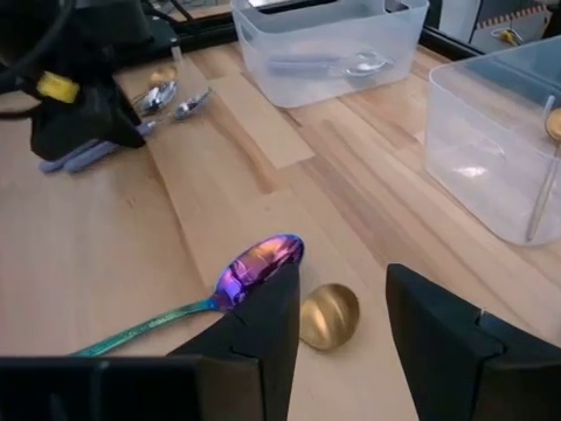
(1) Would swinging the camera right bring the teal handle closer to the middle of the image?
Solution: no
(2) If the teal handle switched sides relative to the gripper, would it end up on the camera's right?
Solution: yes
